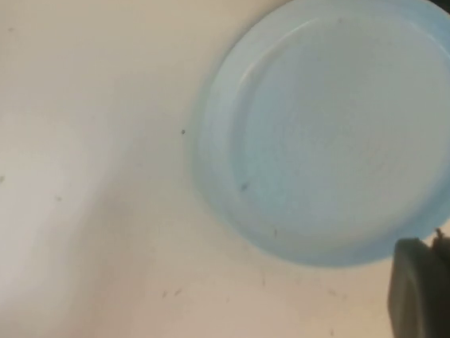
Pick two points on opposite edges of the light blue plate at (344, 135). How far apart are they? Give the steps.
Physical span ≈ 19.1 cm
Edges: (265, 249), (429, 2)
Span in pixels = √((429 − 265)² + (249 − 2)²) = 296 px
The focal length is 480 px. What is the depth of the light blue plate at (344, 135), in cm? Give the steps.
Distance from the camera = focal length × physical span / span in pixels = 480 × 19.1 / 296 = 31.0 cm
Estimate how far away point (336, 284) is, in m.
0.309
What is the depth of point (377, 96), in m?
0.323
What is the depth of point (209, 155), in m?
0.367
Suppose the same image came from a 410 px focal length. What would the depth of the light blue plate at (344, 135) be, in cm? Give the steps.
Distance from the camera = focal length × physical span / span in pixels = 410 × 19.1 / 296 = 26.5 cm
